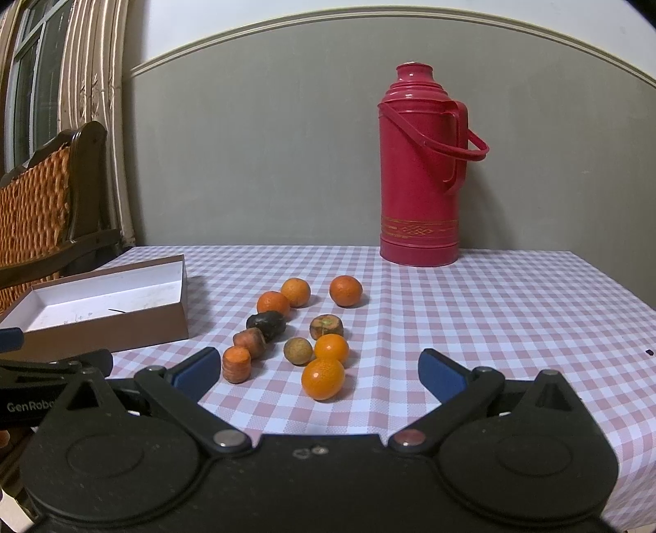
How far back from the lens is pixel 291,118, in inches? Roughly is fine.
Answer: Approx. 24 in.
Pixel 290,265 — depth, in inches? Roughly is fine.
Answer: Approx. 22 in.
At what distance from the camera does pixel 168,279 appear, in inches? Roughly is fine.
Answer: Approx. 19 in.
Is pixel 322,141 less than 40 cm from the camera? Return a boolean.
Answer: False
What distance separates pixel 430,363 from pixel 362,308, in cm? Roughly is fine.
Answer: Approx. 26 cm.
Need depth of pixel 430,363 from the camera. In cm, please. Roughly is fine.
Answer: Approx. 12 cm.
